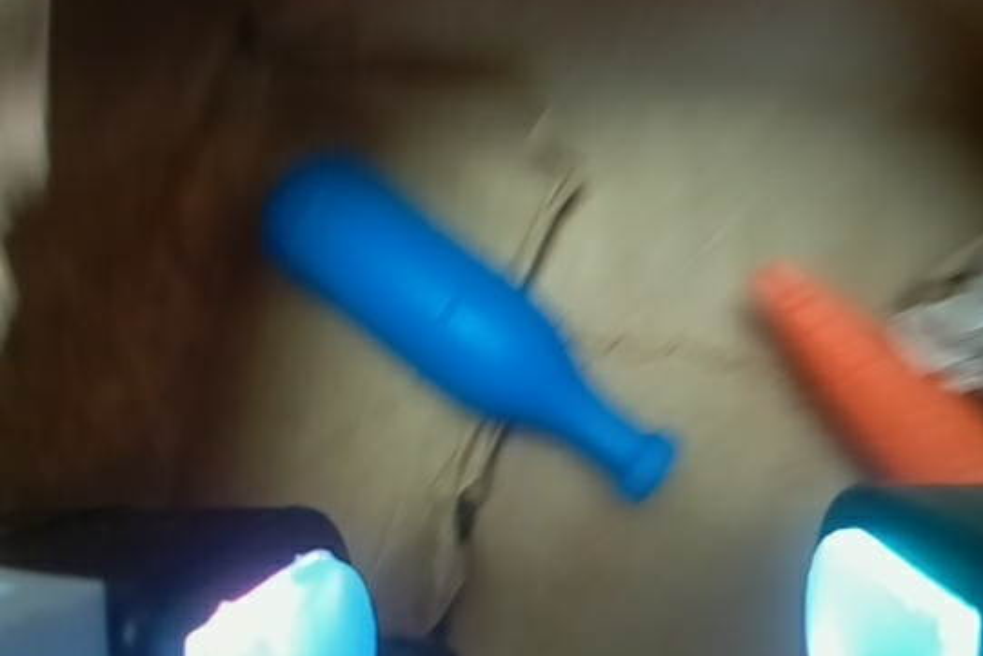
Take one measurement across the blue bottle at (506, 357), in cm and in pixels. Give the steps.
True span ≈ 12.1 cm
Opposite edges: (278, 183), (665, 478)
Span in pixels = √((665 − 278)² + (478 − 183)²) = 487 px
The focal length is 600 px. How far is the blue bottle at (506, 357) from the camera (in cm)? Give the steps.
Distance from the camera = focal length × true span / span in pixels = 600 × 12.1 / 487 = 14.9 cm
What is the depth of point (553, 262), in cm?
17.1
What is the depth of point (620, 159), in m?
0.172
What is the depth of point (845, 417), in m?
0.145
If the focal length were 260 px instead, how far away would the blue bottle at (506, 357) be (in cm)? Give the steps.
Distance from the camera = focal length × true span / span in pixels = 260 × 12.1 / 487 = 6.5 cm
